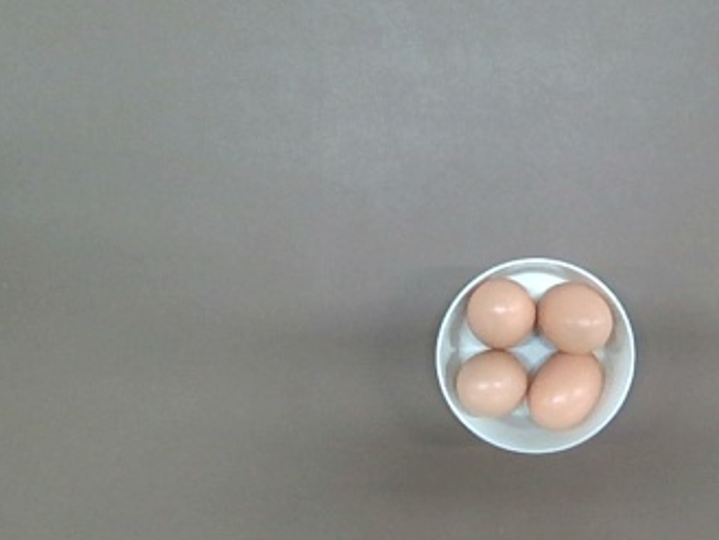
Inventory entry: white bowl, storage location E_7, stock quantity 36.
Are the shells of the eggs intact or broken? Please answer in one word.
Intact
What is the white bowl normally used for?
Holding or serving food.
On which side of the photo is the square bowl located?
The bowl is round, on the right.
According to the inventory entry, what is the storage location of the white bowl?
The storage location of the white bowl is E_7.
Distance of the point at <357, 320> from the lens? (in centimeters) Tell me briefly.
Approximately 56.1 centimeters.
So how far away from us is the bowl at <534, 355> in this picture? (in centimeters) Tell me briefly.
52.5 centimeters.
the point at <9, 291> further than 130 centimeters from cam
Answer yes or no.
no
